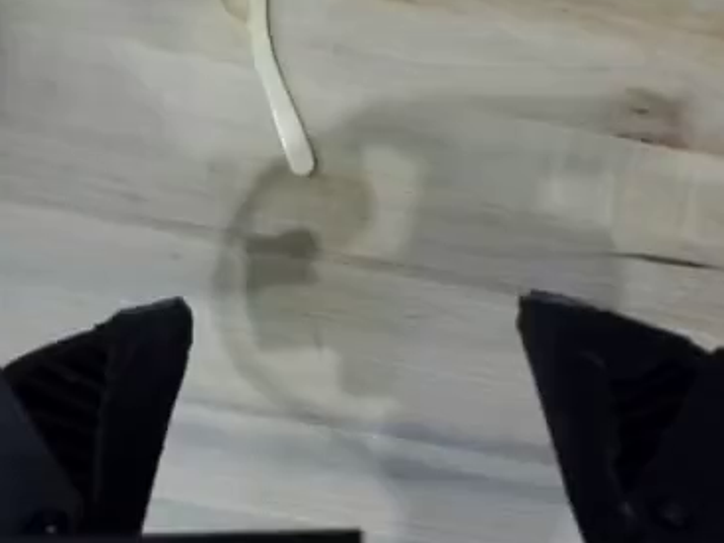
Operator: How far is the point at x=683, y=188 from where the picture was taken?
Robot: ~15.0 in
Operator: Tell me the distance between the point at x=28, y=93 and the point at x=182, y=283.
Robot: ~4.7 in
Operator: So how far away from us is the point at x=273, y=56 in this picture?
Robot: ~14.1 in
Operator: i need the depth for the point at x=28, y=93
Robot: ~14.0 in
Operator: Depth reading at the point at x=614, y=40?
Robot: ~14.5 in
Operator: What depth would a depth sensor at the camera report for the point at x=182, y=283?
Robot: ~14.7 in
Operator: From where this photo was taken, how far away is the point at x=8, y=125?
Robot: ~14.0 in
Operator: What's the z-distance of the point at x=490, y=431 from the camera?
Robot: ~15.7 in
